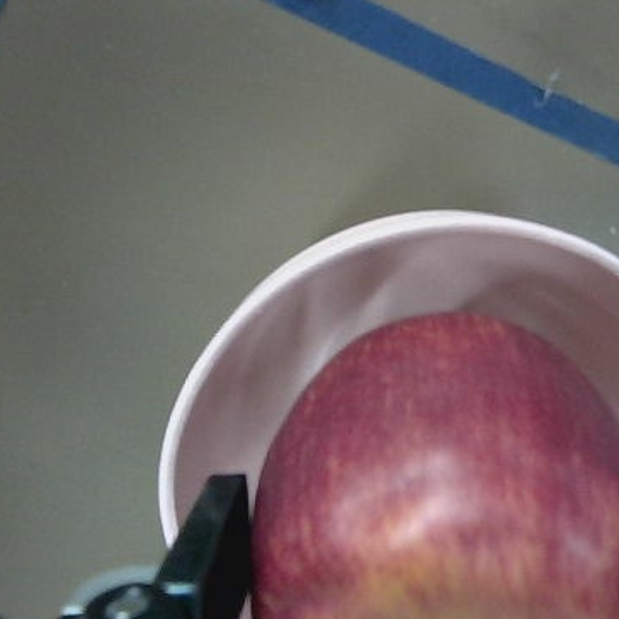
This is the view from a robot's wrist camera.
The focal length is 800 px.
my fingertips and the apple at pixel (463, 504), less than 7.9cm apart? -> Yes.
